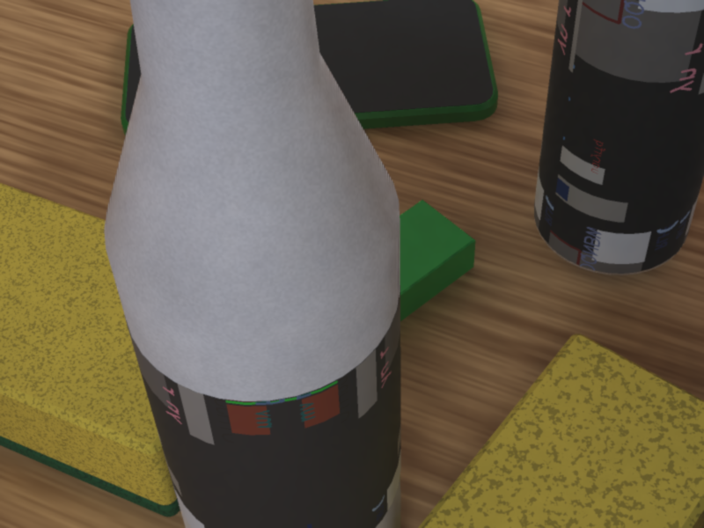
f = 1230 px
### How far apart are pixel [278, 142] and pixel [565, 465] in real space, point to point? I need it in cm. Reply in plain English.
Looks like 15.4 cm.

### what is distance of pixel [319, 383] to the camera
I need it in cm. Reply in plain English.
The camera is 24.8 cm from pixel [319, 383].

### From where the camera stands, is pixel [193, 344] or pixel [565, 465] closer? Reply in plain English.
Closer: pixel [193, 344]

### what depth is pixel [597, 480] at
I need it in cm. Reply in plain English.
About 32.4 cm from the camera.

